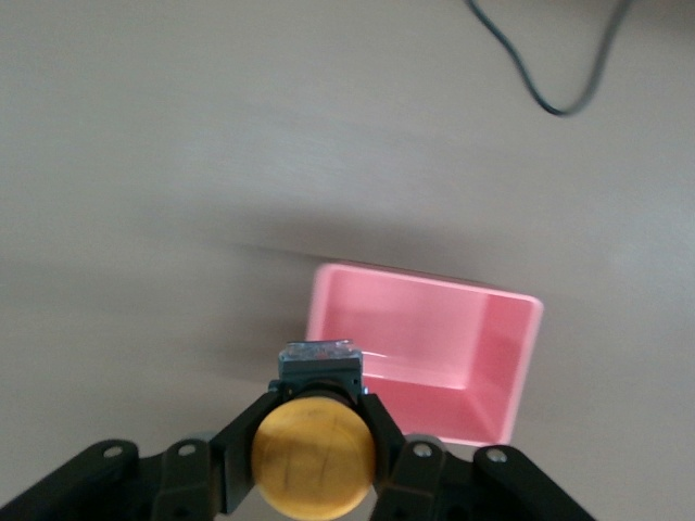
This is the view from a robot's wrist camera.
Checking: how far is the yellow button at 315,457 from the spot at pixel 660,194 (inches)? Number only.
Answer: 14
